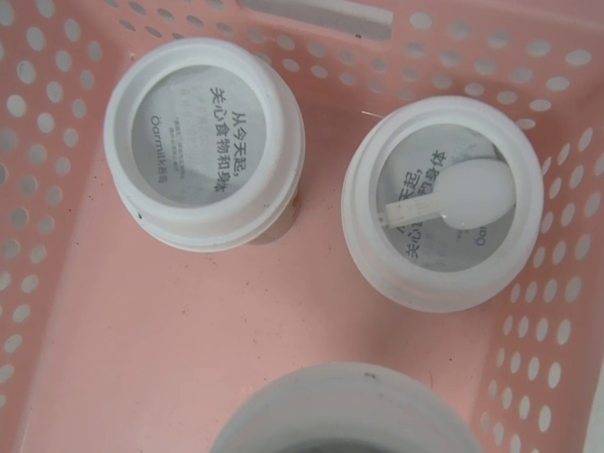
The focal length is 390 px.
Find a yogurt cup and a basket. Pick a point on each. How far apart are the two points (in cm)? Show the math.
Yogurt cup: at (202, 130), depth ≈ 14.4 cm
Basket: at (57, 351), depth ≈ 21.9 cm
Difference in the image plane ≈ 13.5 cm
Depth difference = 21.9 - 14.4 = 7.5 cm
Distance = sqrt(difference in the image plane^2 + depth difference^2) = sqrt(13.5^2 + 7.5^2) = 15.4 cm
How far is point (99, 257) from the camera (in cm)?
22.1
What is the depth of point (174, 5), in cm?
17.5
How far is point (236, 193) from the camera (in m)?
0.138
